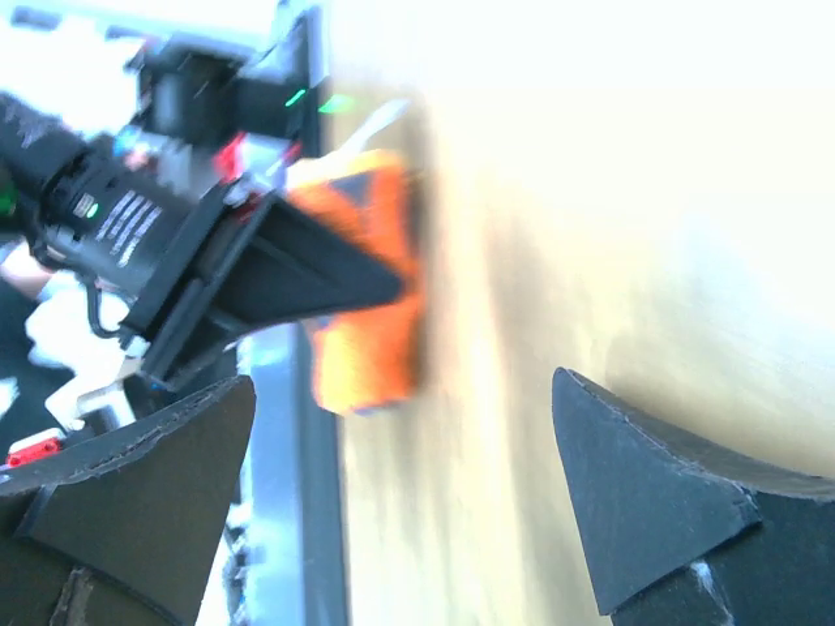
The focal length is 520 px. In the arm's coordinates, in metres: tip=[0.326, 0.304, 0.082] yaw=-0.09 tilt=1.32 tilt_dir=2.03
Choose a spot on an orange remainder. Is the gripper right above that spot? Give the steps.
Orange remainder: pixel (358, 194)
Going straight down, the gripper lands at: (551, 379)
Error right in the image ≈ -0.089 m
Error up in the image ≈ 0.087 m
Image right, in the arm's axes = (cos(yaw), sin(yaw)) = (cos(-0.09), sin(-0.09)) = (0.996, -0.090)
Image up, in the arm's axes = (-sin(yaw), cos(yaw)) = (0.090, 0.996)
Move = error right * image right + error up * image up = -0.089 * (0.996, -0.090) + 0.087 * (0.090, 0.996) = (-0.081, 0.095) m
New position = tip + move = (0.326, 0.304) + (-0.081, 0.095) = (0.245, 0.399) m
Distance to move = sqrt((-0.081)^2 + 0.095^2) = 0.125 m
Lined up (within 0.02 m)? 0.125 >= 0.02, so no
